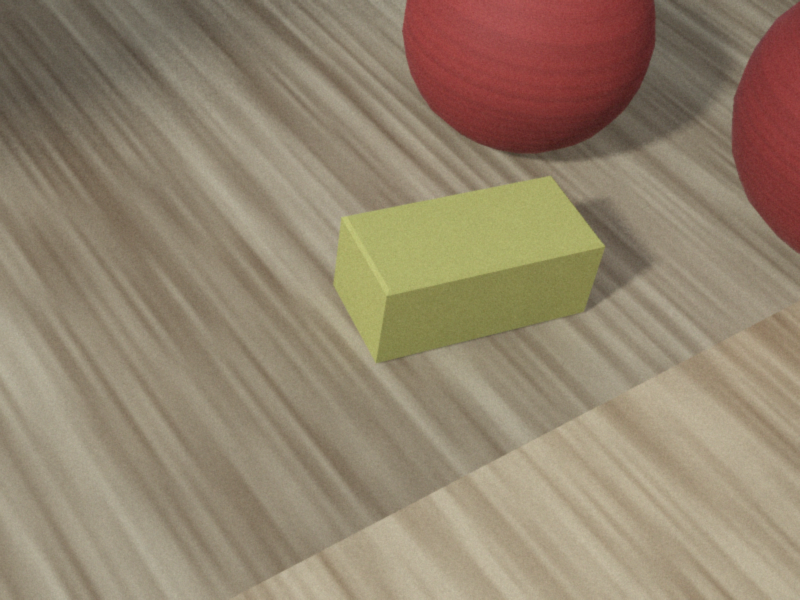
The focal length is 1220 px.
Range to the spot at <401, 194>? A rough figure will do. Roughly 12 inches
Range to the block at <464, 266>? A rough figure will do. Roughly 10 inches
Distance of the spot at <604, 582> from the lens? A rough figure will do. Roughly 9 inches
